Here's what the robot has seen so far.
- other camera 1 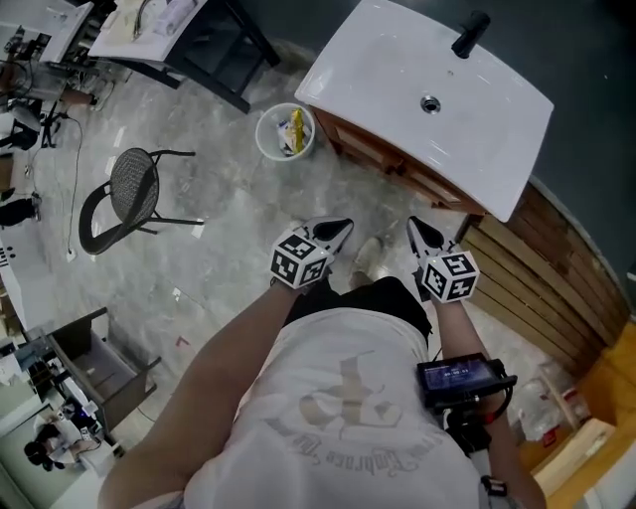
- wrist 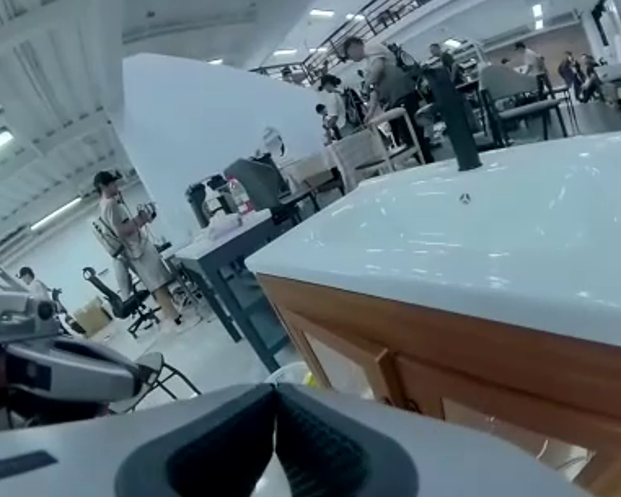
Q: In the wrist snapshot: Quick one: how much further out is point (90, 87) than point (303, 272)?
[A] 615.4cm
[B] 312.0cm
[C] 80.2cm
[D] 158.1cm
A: [D]
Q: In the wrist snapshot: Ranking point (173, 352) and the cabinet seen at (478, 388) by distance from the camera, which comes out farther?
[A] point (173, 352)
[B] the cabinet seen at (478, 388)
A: [A]
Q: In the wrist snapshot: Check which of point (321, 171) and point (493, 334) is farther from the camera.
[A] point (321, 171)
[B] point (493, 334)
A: [A]
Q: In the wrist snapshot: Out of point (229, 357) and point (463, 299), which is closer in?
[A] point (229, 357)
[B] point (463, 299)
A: [B]
